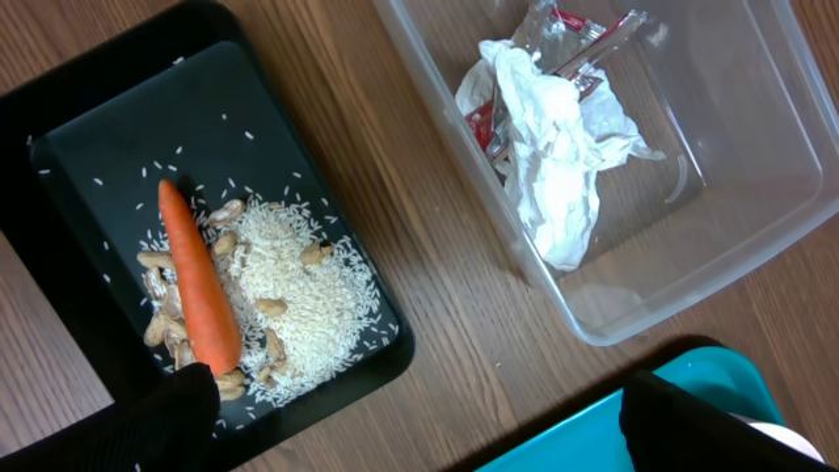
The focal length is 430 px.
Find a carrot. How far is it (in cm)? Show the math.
Position in the image: (197, 283)
Endpoints: (162, 179), (227, 372)
Span in pixels = √((227 - 162)² + (372 - 179)²) = 204 px
Real span ≈ 13.7 cm
Distance from the camera = focal length × real span / span in pixels = 430 × 13.7 / 204 = 28.9 cm
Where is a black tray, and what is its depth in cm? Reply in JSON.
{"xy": [106, 144], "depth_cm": 29.2}
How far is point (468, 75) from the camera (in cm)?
29.9
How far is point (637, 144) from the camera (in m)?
0.304
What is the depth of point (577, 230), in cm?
30.1
